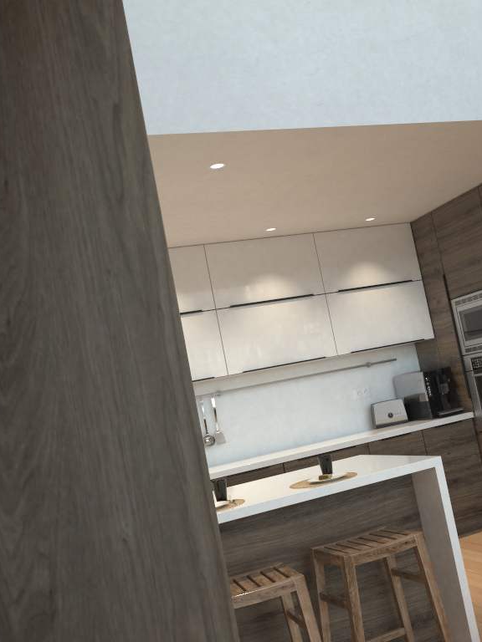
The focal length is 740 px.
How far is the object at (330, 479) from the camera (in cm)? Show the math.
Edge pixels: (307, 481), (347, 476)
Physical span ≈ 17.4 cm
Apparent span = √((347 - 307)² + (481 - 476)²) = 40 px
Distance = focal length · physical span / apparent span = 740 · 17.4 / 40 = 321.9 cm
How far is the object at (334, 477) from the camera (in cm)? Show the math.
Edge pixels: (317, 478), (347, 475)
Physical span ≈ 12.6 cm
Apparent span = √((347 - 317)² + (478 - 475)²) = 30 px
Distance = focal length · physical span / apparent span = 740 · 12.6 / 30 = 310.8 cm
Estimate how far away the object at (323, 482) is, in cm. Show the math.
Edge pixels: (290, 488), (356, 472)
Physical span ≈ 29.8 cm
Apparent span = √((356 - 290)² + (488 - 472)²) = 68 px
Distance = focal length · physical span / apparent span = 740 · 29.8 / 68 = 324.3 cm
